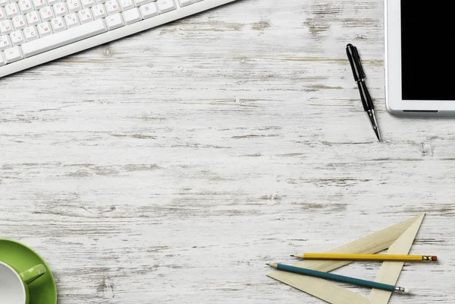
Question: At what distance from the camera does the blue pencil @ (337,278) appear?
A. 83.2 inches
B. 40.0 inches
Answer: B. 40.0 inches

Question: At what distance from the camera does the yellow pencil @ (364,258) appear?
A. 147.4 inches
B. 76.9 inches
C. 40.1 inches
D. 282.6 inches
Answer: C. 40.1 inches

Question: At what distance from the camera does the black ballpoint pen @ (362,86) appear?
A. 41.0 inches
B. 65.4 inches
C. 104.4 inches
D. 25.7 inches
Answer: A. 41.0 inches

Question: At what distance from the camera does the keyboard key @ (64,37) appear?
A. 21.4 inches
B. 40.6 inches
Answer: B. 40.6 inches

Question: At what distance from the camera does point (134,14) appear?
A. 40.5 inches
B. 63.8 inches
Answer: A. 40.5 inches

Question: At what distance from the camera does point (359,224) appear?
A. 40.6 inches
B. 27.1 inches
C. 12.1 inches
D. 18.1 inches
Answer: A. 40.6 inches

